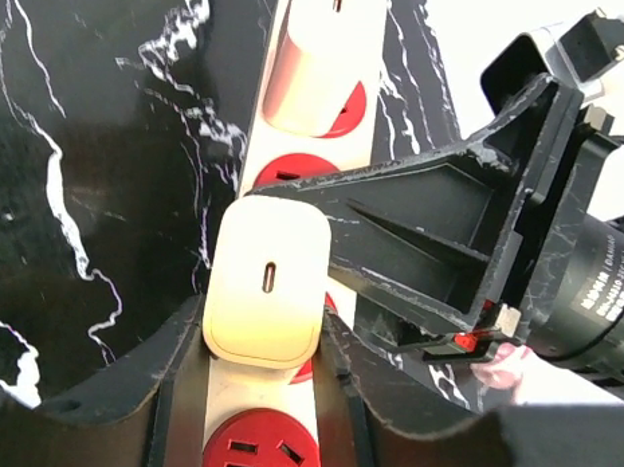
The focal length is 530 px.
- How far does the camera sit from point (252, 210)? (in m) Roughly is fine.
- 0.13m
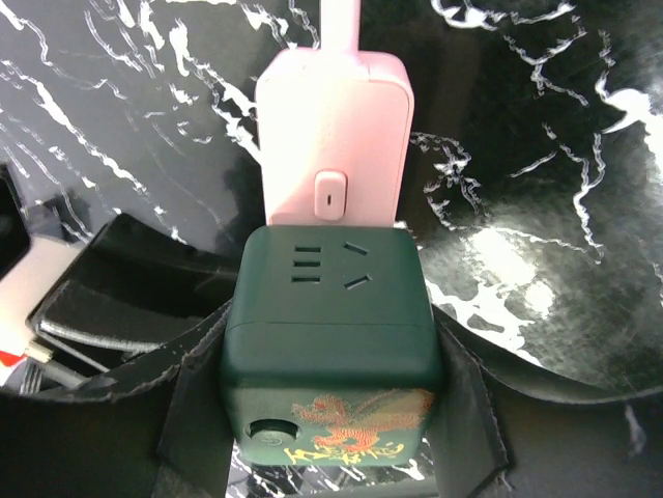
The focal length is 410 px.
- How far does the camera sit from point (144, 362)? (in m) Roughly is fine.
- 0.09m
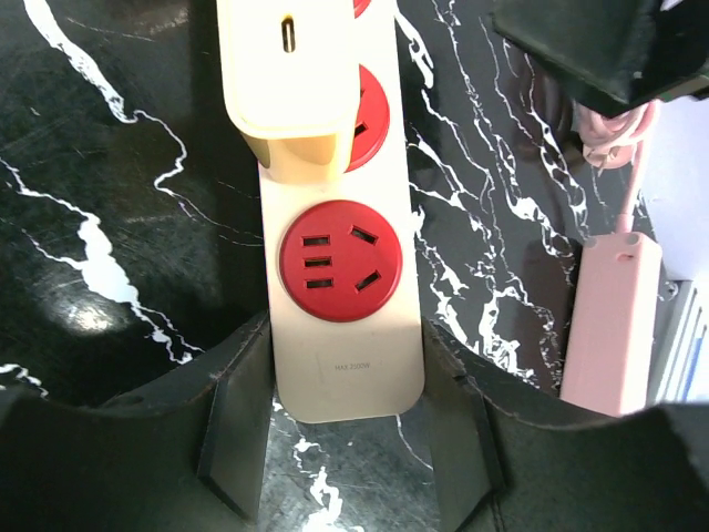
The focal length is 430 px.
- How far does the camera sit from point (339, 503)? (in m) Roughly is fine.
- 0.18m
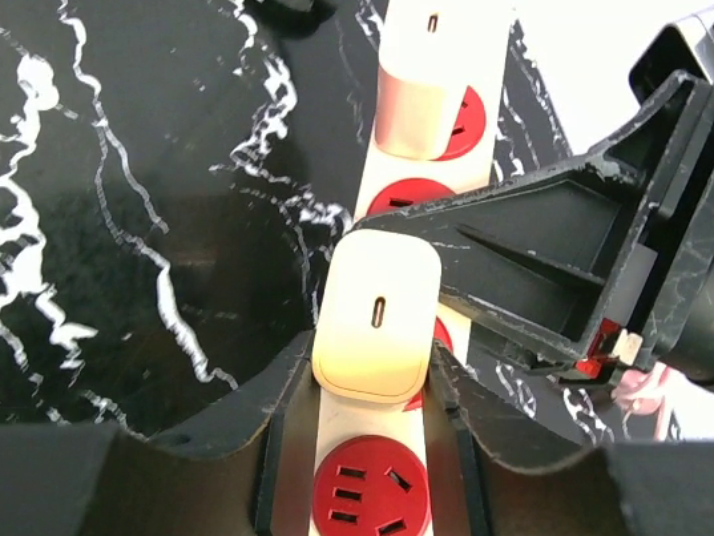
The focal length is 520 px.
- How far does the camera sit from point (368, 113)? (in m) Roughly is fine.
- 0.30m
